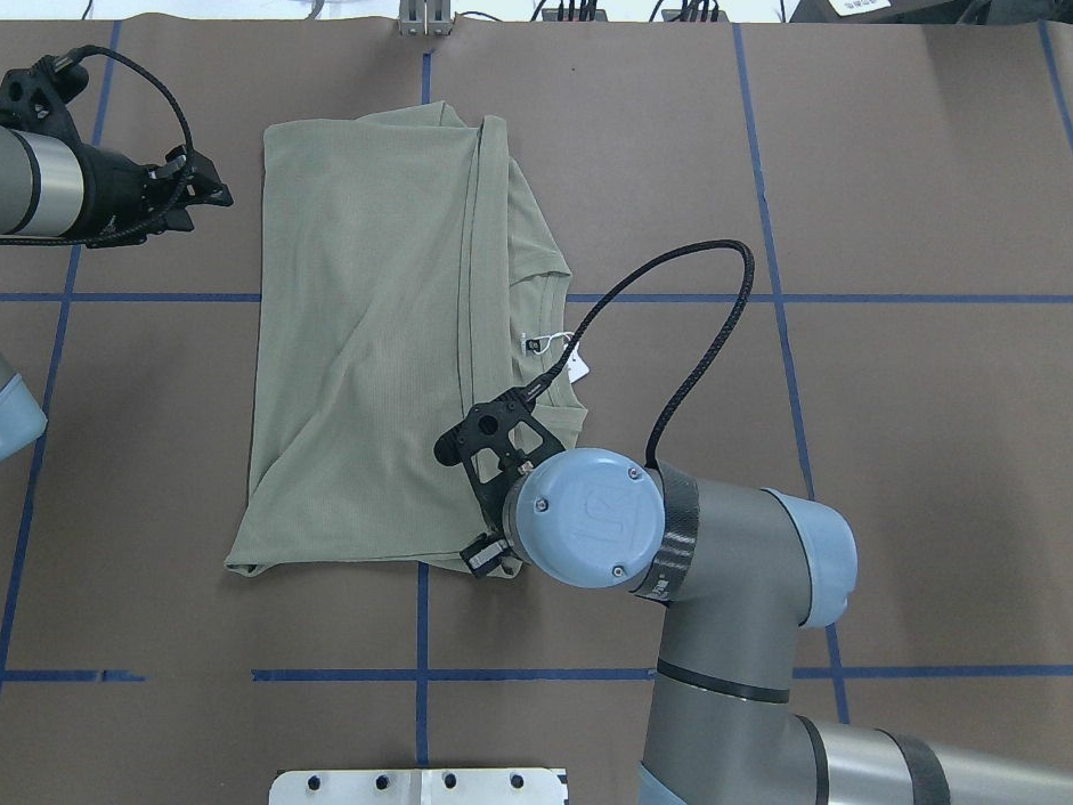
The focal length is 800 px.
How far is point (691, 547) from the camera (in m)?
0.45
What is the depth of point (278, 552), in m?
0.78
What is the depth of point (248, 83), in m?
1.00
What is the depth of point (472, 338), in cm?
87.2
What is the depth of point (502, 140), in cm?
95.7
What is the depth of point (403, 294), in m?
0.88
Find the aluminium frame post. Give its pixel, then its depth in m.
(423, 9), 0.992 m
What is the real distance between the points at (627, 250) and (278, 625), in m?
0.56
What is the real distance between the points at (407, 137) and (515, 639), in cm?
58.6
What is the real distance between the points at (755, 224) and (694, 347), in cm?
18.0
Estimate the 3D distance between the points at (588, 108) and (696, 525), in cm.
68.9
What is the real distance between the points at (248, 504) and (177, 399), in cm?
14.8
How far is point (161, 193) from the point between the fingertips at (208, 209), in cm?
11.0
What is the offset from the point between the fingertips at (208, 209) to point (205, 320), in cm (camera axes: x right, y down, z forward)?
-3.6, 9.8, 11.4
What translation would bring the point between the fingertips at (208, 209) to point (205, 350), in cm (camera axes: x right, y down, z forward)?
-3.1, 13.2, 9.7
